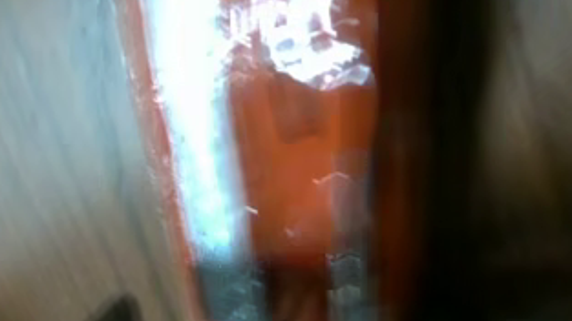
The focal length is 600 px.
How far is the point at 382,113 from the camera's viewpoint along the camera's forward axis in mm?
67

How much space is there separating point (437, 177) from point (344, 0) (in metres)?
0.03

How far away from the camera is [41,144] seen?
14.6 cm

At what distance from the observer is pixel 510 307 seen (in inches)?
3.47

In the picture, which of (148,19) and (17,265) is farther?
(17,265)

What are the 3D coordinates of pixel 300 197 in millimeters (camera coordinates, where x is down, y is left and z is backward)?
(4, -2, -71)

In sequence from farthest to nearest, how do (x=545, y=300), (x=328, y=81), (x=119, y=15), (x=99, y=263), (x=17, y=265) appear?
(x=17, y=265), (x=99, y=263), (x=119, y=15), (x=545, y=300), (x=328, y=81)

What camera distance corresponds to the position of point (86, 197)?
145 mm

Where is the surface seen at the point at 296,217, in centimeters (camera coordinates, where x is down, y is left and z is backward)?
(0.7, -0.1, -7.2)

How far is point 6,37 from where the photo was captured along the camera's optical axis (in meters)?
0.13

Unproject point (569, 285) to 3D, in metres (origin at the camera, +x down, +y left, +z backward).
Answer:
(0.017, -0.038, -0.082)

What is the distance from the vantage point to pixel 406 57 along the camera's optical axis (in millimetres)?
68

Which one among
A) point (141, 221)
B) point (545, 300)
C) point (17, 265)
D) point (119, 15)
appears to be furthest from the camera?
point (17, 265)

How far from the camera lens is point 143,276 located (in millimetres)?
147

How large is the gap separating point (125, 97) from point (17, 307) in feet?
0.43

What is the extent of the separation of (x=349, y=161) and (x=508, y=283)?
0.114 ft

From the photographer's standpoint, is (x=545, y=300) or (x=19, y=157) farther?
(x=19, y=157)

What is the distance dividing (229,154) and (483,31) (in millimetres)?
33

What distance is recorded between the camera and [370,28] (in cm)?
6.2

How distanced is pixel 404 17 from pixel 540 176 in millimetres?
27

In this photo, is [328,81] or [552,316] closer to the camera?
[328,81]

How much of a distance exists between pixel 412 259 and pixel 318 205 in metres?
0.02

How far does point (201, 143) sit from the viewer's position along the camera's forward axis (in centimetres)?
7.3
